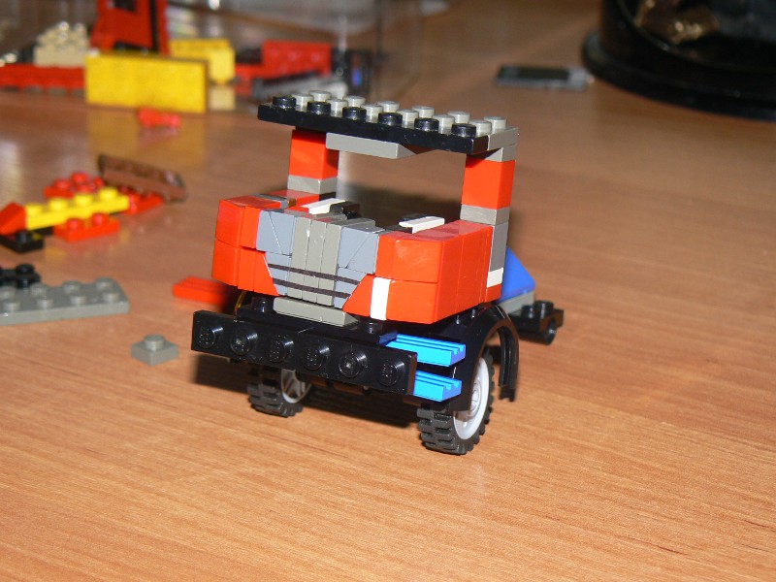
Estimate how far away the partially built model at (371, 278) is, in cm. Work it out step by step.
Endpoints: (192, 316), (562, 316)
True size ≈ 8.1 cm
Size in pixels = 562 − 192 = 370 px
Focal length ≈ 2000 px
Distance from the camera = focal length × true size / size in pixels = 2000 × 8.1 / 370 = 43.8 cm
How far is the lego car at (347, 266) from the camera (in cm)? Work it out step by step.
Endpoints: (193, 315), (562, 315)
True size ≈ 8.0 cm
Size in pixels = 562 − 193 = 369 px
Distance from the camera = focal length × true size / size in pixels = 2000 × 8.0 / 369 = 43.4 cm
